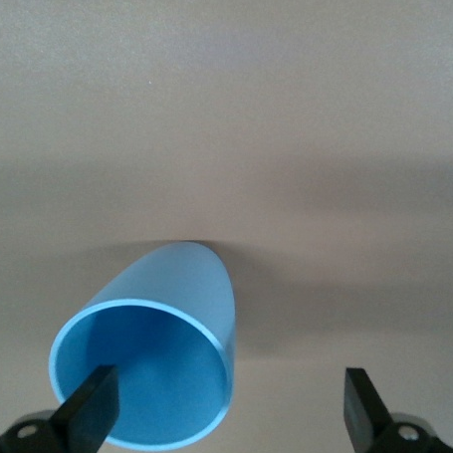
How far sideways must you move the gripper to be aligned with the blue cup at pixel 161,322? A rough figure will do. Roughly 0.05 meters to the left for the blue cup at pixel 161,322.
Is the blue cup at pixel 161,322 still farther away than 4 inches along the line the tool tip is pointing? No.
